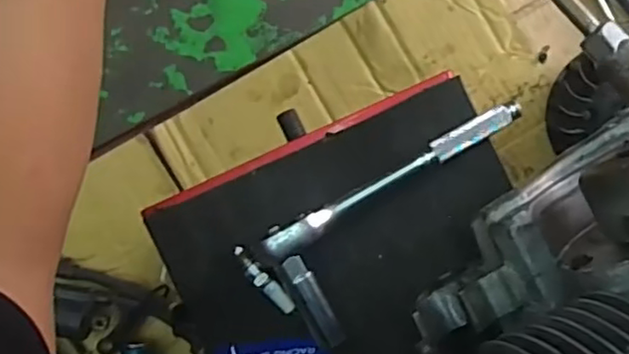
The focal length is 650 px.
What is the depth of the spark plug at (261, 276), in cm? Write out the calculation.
Edges: (233, 250), (295, 312)
Physical span parallel to the image plane ~ 5.4 cm
Span in pixels = sqrt((295 - 233)**2 + (312 - 250)**2) = 88 px
Distance = focal length * physical span / span in pixels = 650 * 5.4 / 88 = 39.9 cm
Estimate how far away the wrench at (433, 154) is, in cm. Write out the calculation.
Edges: (264, 255), (521, 109)
Physical span parallel to the image plane ~ 18.7 cm
Span in pixels = sqrt((521 - 264)**2 + (255 - 109)**2) = 296 px
Distance = focal length * physical span / span in pixels = 650 * 18.7 / 296 = 41.1 cm
